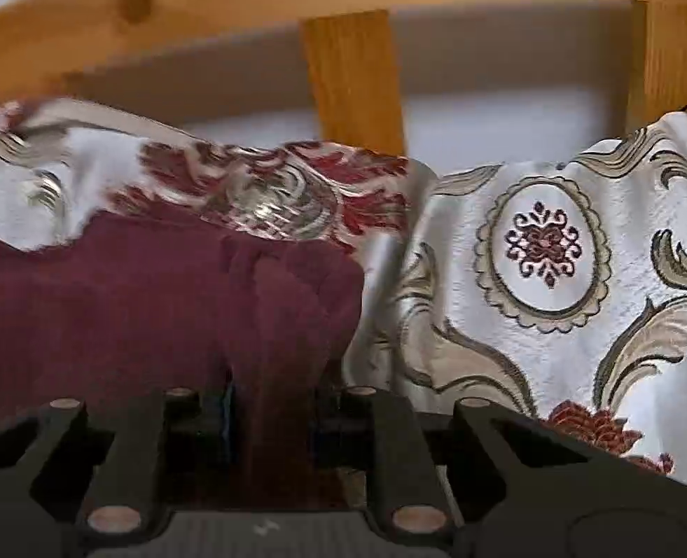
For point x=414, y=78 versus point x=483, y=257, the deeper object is point x=414, y=78.
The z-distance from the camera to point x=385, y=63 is two hundred forty-five millimetres.
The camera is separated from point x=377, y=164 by two hundred forty-nine millimetres.
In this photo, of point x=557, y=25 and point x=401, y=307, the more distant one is point x=557, y=25.
